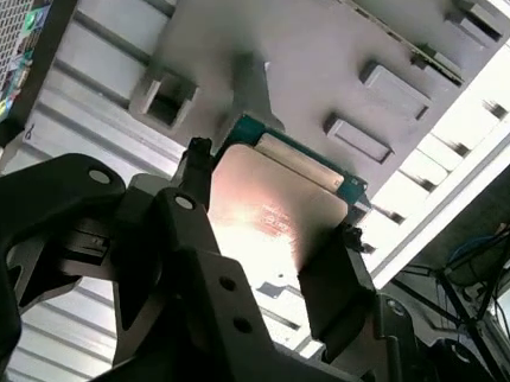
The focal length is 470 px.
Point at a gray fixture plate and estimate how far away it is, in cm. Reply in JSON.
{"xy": [242, 5], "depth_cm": 33.3}
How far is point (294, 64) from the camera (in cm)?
35.4
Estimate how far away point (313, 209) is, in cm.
14.1
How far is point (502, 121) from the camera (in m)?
0.381
